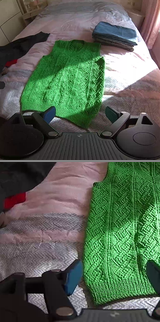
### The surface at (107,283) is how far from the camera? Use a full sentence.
The z-distance from the camera to the surface at (107,283) is 36.0cm.

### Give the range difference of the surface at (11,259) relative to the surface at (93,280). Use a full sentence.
Relative to the camera, the surface at (11,259) is deeper than the surface at (93,280) by 11.0cm.

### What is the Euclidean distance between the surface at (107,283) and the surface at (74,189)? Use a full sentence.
From the surface at (107,283) to the surface at (74,189) it is 34.1cm.

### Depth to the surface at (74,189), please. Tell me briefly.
From the lens, the surface at (74,189) is about 55.5cm away.

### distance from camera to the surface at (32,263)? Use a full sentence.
From where the picture was taken, the surface at (32,263) is about 43.8cm away.

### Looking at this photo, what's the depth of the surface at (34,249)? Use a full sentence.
The picture puts the surface at (34,249) at a depth of 46.1cm.

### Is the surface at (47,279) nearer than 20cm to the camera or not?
yes

